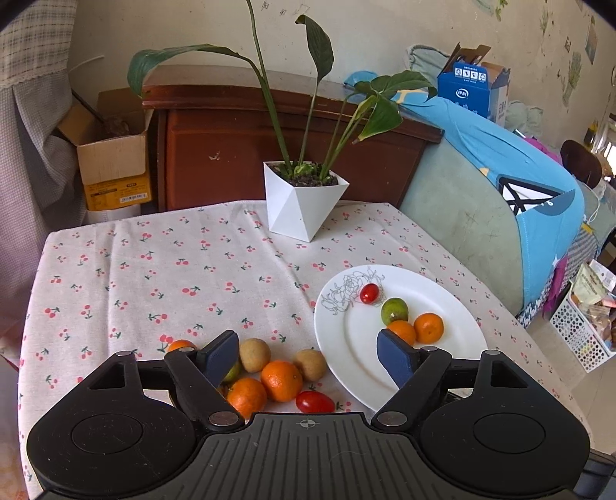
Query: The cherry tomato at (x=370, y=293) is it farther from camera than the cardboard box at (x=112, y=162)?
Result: Nope
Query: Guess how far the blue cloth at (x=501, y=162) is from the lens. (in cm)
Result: 37.0 centimetres
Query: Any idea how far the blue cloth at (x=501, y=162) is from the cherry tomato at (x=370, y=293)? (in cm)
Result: 32.5 centimetres
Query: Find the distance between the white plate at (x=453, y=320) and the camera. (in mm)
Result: 309 millimetres
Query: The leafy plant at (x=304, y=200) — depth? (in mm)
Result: 333 millimetres
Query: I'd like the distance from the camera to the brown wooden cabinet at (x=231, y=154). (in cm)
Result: 34.8 centimetres
